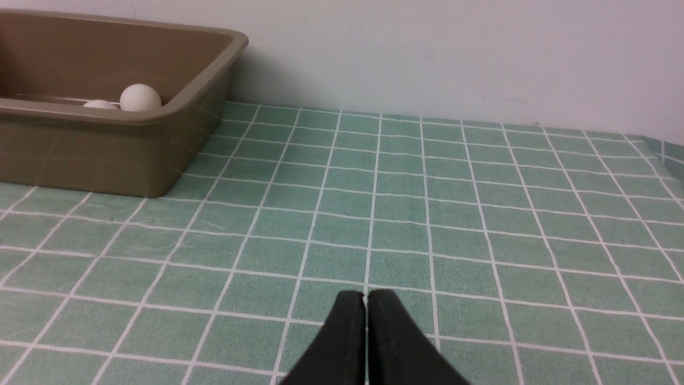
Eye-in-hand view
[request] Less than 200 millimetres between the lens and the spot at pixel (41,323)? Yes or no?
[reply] no
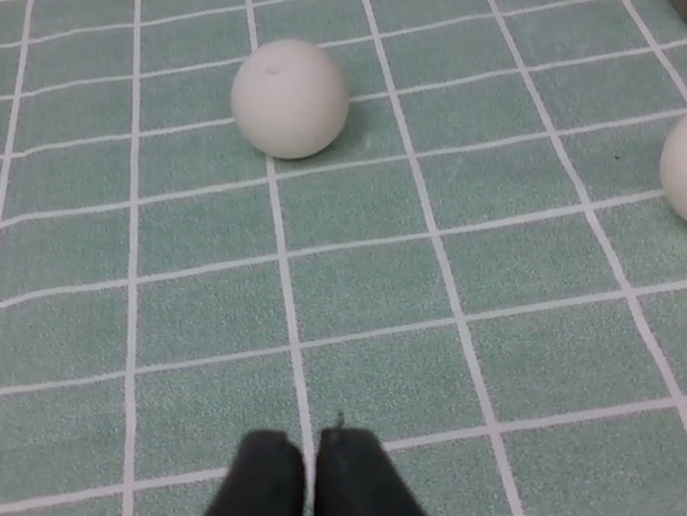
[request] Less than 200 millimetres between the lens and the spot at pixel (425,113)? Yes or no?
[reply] no
